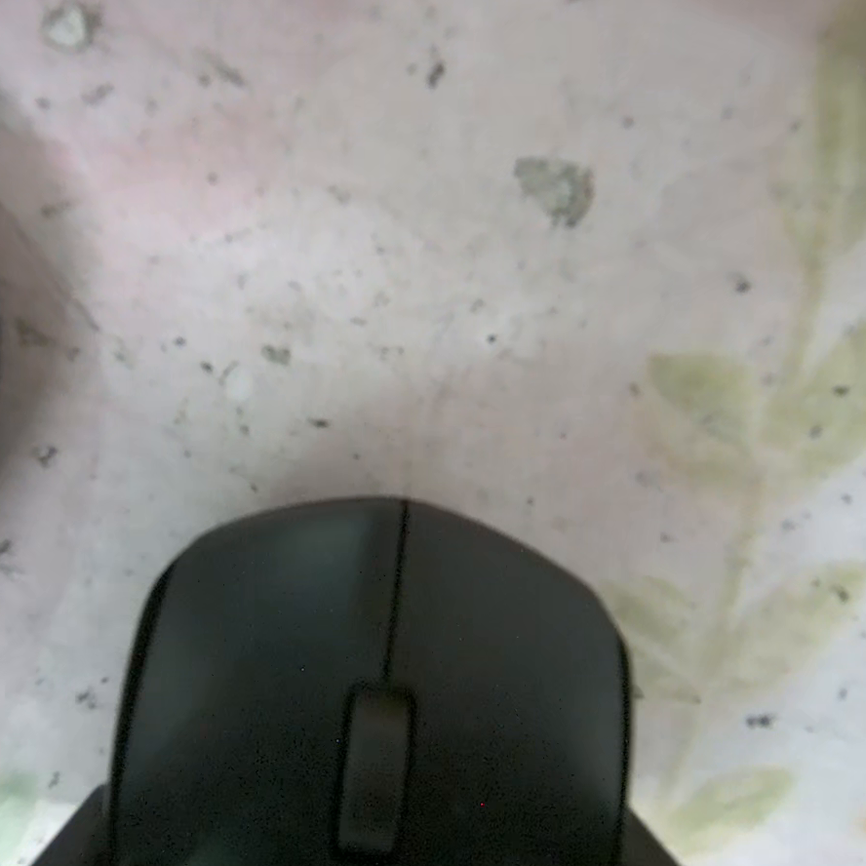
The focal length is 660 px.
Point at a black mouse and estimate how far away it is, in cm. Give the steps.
Location: (371, 781)
Endpoints: (113, 767), (627, 767)
Size in pixels = 627 - 113 = 514 px
True size: about 5.6 cm
Distance = focal length * true size / size in pixels = 660 * 5.6 / 514 = 7.2 cm
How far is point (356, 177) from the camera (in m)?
0.072
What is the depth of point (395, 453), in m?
0.083
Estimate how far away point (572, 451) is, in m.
0.084
